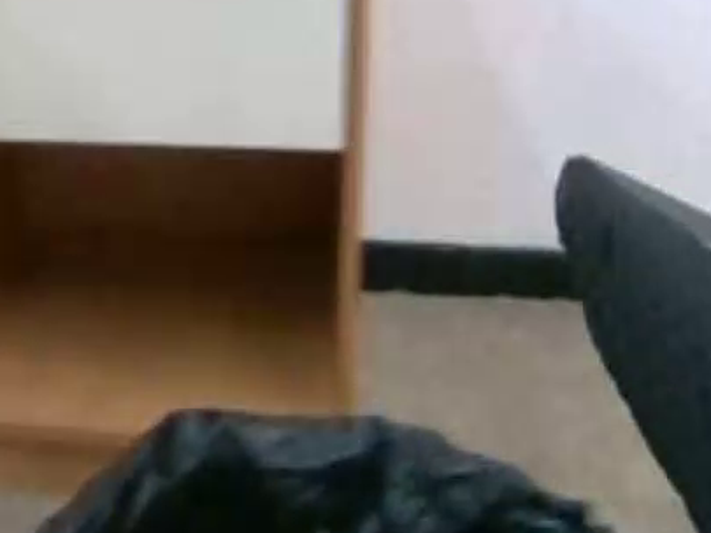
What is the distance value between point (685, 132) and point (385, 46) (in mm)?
326

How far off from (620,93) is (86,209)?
0.60 meters

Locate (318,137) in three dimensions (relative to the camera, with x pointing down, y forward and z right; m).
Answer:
(-0.072, 0.640, -0.029)

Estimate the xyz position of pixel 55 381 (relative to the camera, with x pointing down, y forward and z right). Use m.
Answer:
(0.084, 0.790, -0.287)

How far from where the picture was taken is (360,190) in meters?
0.67

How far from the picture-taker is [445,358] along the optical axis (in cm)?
99.7

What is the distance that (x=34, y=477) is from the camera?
0.78m

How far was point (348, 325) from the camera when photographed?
2.358ft

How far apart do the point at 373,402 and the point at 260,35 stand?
15.92 inches

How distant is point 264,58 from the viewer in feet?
2.01

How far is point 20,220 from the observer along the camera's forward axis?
953 millimetres

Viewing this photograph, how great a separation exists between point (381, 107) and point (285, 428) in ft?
1.98

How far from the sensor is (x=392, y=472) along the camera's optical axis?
0.42 meters

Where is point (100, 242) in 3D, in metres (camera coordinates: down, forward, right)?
(-0.020, 0.976, -0.299)

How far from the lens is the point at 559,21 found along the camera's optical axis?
3.156 feet

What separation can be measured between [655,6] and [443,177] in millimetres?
251

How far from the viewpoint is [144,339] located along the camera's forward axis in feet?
2.79

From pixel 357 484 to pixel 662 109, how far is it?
0.69 meters
